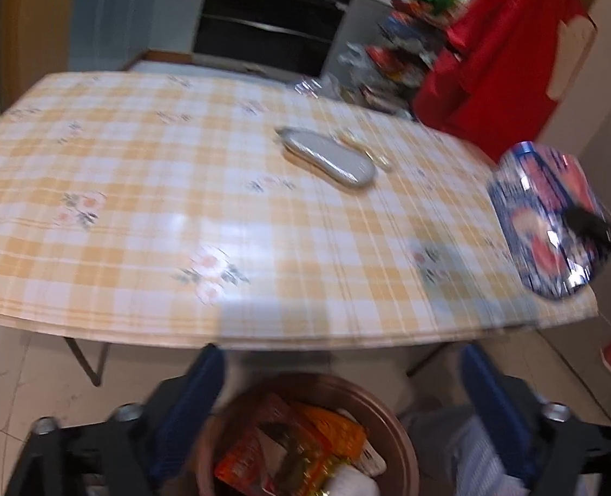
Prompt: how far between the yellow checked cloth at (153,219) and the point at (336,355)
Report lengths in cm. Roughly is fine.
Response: About 66 centimeters.

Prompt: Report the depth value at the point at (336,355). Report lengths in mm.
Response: About 866 millimeters.

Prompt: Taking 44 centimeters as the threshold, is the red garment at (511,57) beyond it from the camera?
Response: Yes.

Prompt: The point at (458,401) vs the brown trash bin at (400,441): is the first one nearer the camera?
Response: No.

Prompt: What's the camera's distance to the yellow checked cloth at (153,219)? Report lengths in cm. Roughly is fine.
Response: About 35 centimeters.

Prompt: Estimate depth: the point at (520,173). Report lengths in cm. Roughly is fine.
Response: About 22 centimeters.

